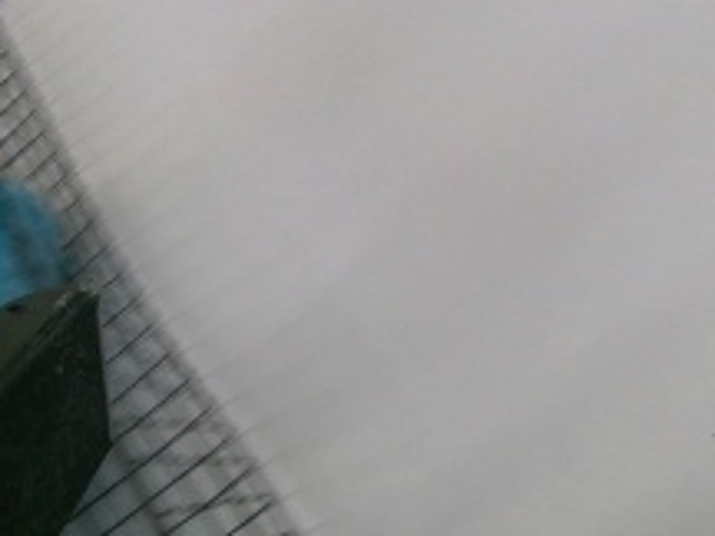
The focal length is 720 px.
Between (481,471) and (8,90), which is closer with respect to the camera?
(481,471)

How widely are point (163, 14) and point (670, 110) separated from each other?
19.9 cm

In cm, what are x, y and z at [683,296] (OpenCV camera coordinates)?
(9.7, 0.8, 21.7)

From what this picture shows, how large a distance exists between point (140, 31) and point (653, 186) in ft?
0.686

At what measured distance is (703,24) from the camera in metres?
0.232

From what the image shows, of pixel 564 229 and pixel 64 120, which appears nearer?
pixel 564 229

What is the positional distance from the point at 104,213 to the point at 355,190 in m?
0.104

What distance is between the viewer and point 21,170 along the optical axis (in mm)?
298

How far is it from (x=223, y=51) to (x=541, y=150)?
130mm

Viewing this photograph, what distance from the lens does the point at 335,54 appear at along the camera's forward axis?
0.267 m

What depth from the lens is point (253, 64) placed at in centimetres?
27.7

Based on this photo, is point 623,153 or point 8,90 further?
point 8,90

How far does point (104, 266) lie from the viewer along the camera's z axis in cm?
27.5

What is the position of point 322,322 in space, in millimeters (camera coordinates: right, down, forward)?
(-12, 19, 246)

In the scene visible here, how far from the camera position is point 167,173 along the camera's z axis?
0.277m

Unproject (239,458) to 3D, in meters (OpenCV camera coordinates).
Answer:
(-0.040, 0.064, 0.242)

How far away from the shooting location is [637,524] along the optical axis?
20.5 centimetres

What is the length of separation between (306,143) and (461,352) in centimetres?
9.5

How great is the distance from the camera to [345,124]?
0.851 ft

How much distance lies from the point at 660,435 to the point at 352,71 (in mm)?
160

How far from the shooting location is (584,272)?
226 millimetres
